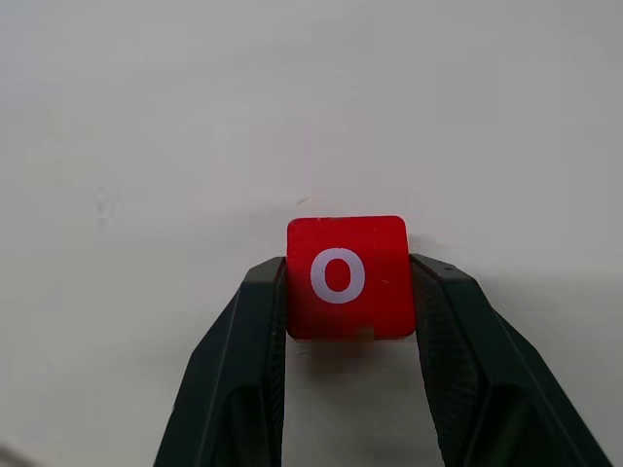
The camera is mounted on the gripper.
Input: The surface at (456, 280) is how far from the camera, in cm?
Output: 7.6
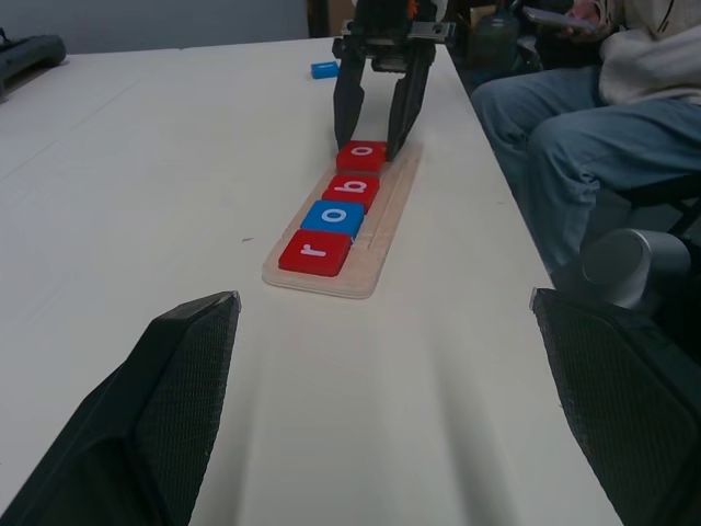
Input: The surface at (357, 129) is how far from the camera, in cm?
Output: 35.3
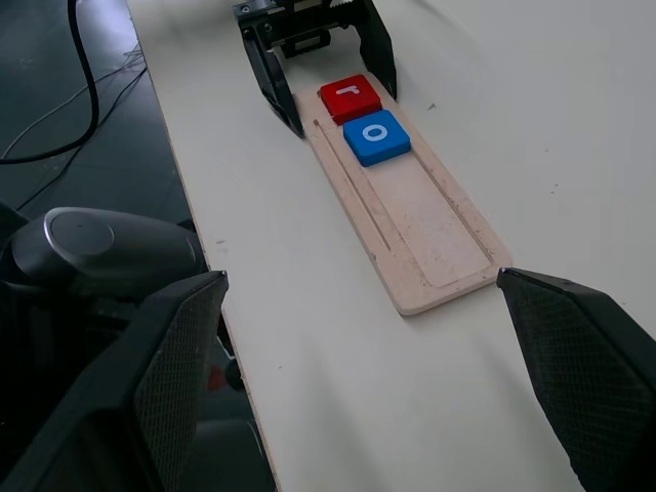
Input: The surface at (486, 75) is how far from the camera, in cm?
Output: 24.4
